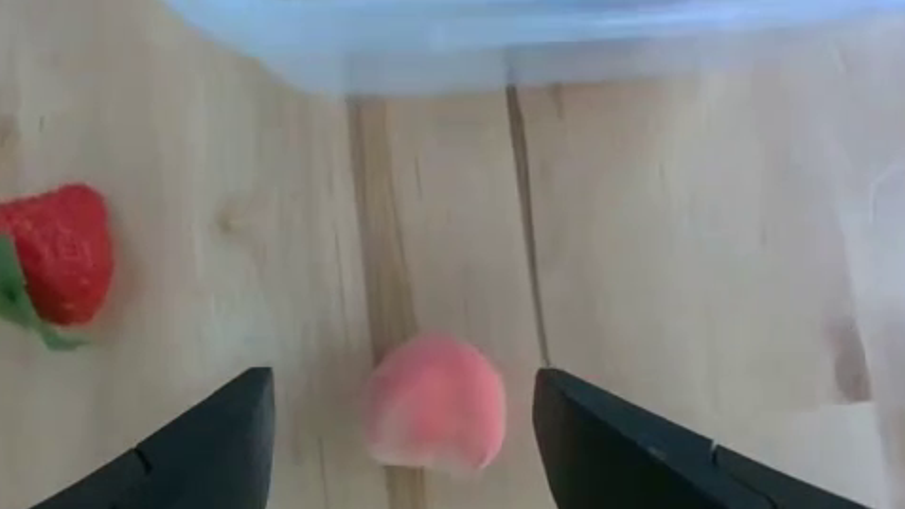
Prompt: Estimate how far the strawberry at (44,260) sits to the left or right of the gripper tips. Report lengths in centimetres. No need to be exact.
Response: It's 8 cm left.

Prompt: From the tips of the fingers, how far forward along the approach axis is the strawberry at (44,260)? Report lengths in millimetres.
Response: Around 33 mm forward.

